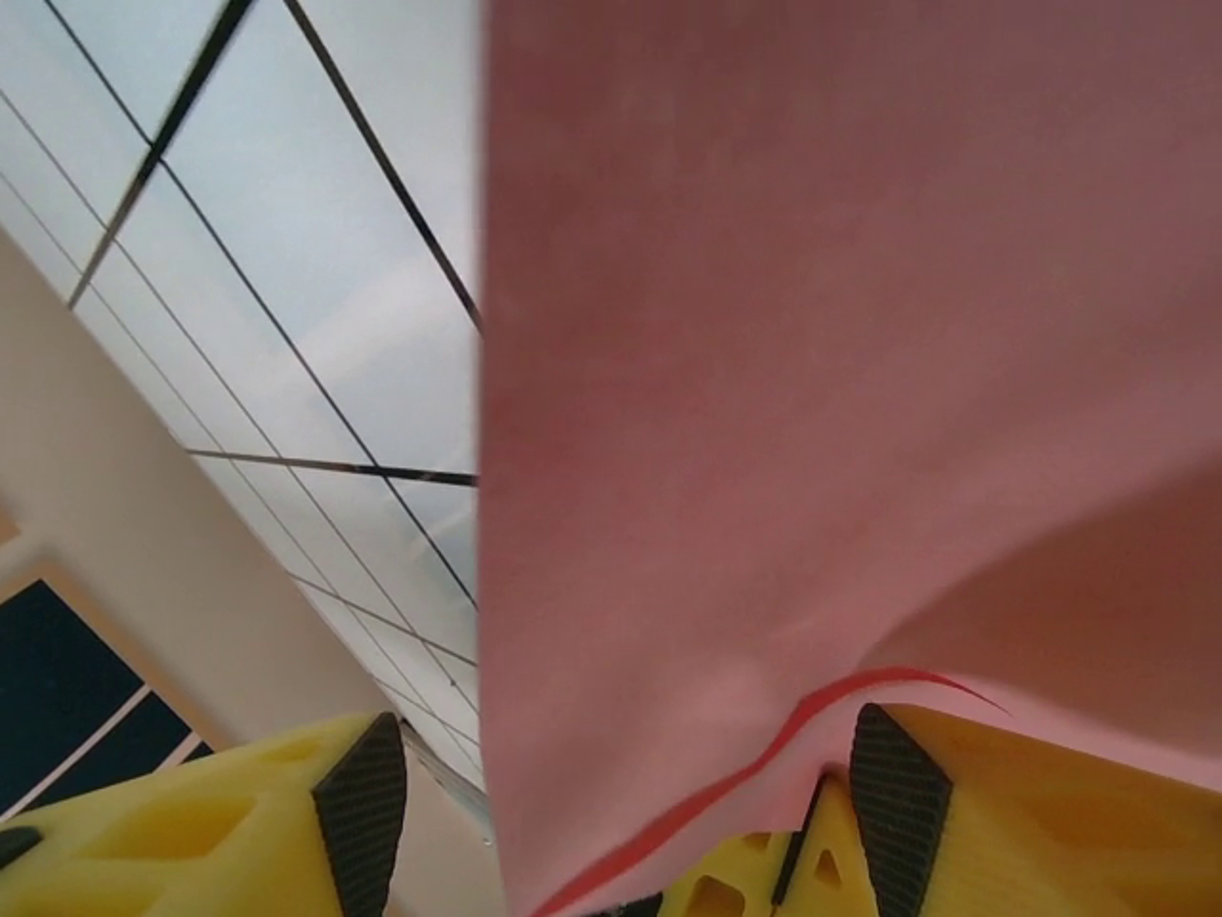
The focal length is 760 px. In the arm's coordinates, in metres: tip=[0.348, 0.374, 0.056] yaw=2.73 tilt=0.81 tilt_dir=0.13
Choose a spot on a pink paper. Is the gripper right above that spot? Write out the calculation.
Pink paper: at (854, 281)
Spot straight below the gripper: (792, 555)
Error right in the picture ≈ -0.002 m
Error up in the picture ≈ 0.046 m
Picture right, in the arm's axes = (cos(yaw), sin(yaw)) = (cos(2.73), sin(2.73)) = (-0.916, 0.400)
Picture up, in the arm's axes = (-sin(yaw), cos(yaw)) = (-0.400, -0.916)
Move = error right × picture right + error up × picture up = -0.002 × (-0.916, 0.400) + 0.046 × (-0.400, -0.916) = (-0.017, -0.043) m
New position = tip + move = (0.348, 0.374) + (-0.017, -0.043) = (0.331, 0.331) m
Distance to move = √((-0.017)² + (-0.043)²) = 0.046 m
Lined up (within 0.02 m)? 0.046 ≥ 0.02, so no
